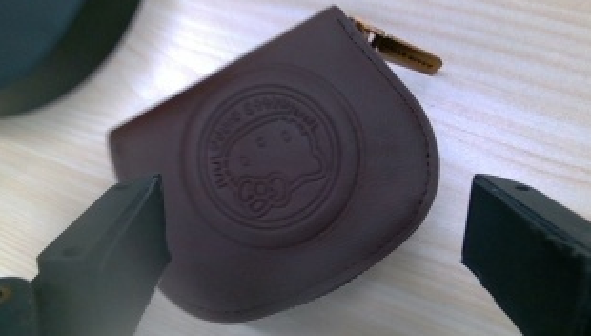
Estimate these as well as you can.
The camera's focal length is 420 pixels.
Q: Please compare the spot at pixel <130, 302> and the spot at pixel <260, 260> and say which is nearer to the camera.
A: spot at pixel <130, 302>
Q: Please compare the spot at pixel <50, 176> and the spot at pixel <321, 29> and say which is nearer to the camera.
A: spot at pixel <321, 29>
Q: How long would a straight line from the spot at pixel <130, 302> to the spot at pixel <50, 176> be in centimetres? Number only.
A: 12.9
